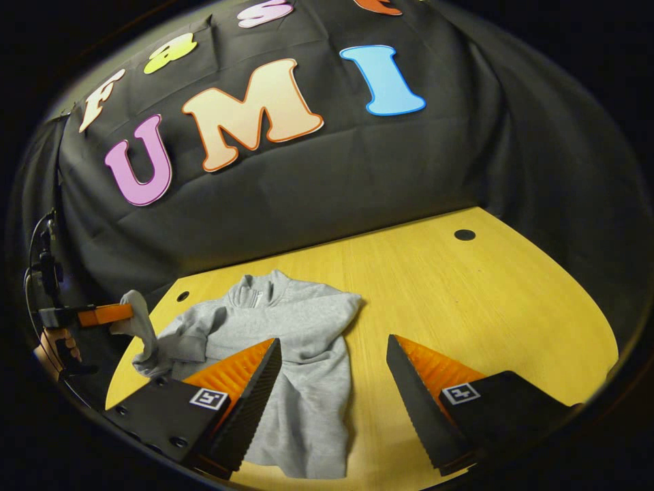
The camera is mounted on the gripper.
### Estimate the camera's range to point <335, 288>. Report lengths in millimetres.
442

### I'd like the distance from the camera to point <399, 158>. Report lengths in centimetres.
51.5

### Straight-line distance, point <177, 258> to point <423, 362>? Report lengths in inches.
33.0

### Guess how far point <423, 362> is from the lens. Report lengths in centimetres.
10.0

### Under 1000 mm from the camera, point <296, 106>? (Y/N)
Y

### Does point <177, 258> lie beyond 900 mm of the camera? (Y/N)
N

